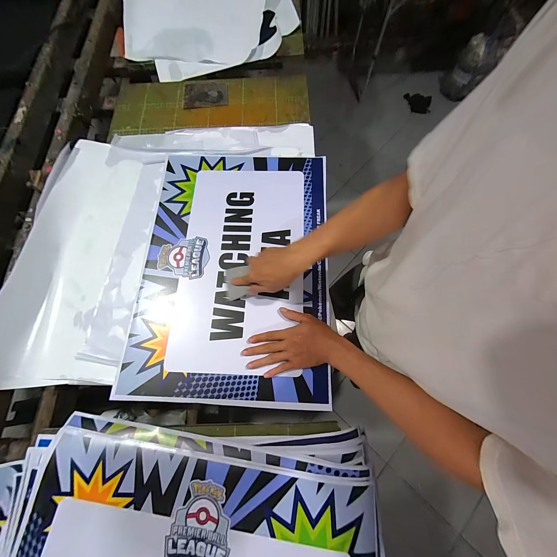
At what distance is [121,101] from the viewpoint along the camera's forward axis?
0.75 meters

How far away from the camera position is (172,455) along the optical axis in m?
0.44

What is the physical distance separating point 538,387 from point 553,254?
0.10m

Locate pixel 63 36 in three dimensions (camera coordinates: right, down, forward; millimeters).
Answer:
(-687, -774, 762)

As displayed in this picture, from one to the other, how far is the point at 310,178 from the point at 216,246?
0.986 ft

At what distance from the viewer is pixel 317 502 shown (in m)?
0.40

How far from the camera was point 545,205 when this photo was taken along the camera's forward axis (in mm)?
158

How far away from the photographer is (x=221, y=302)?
0.53m

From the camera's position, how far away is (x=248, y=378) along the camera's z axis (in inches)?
18.94

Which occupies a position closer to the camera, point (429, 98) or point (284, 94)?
point (284, 94)

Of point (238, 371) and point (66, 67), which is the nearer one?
point (238, 371)

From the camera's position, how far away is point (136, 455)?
439mm

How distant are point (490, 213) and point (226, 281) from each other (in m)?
0.46

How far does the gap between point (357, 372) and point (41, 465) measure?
60.0 centimetres

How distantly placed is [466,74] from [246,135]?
1.86 meters

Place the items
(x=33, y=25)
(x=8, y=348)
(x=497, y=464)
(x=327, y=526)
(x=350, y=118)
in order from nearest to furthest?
(x=497, y=464), (x=327, y=526), (x=8, y=348), (x=33, y=25), (x=350, y=118)

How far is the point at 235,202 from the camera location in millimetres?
611

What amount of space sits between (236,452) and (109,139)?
0.86m

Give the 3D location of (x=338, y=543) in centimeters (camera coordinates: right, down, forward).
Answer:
(9.6, 42.8, 38.4)

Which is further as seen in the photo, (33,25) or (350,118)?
(350,118)

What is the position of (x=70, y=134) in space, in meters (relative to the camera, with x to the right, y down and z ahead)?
(-0.583, -0.403, 0.669)

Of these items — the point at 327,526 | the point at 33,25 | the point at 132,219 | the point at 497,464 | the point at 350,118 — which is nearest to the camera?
the point at 497,464

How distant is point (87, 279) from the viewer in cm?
55.9
